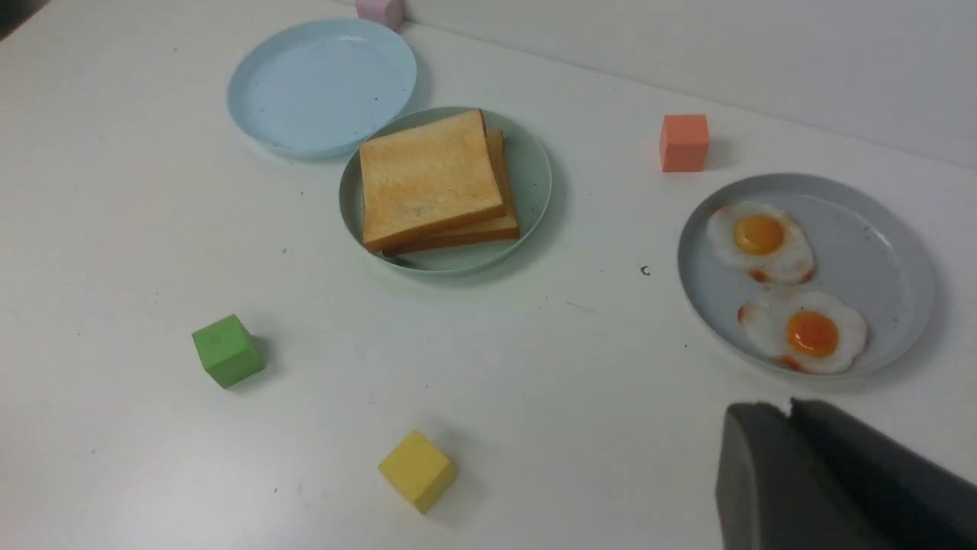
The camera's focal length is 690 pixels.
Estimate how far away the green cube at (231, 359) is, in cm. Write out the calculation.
True span ≈ 4.8 cm
Edges: (213, 323), (241, 380)
Span in pixels = √((241 - 213)² + (380 - 323)²) = 64 px
Depth = focal length × true span / span in pixels = 690 × 4.8 / 64 = 51.8 cm
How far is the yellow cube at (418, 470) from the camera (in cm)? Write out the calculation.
True span ≈ 4.4 cm
Edges: (395, 447), (441, 493)
Span in pixels = √((441 - 395)² + (493 - 447)²) = 65 px
Depth = focal length × true span / span in pixels = 690 × 4.4 / 65 = 46.7 cm
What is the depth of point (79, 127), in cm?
70.1
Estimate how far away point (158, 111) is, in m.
0.704
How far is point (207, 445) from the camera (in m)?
0.511
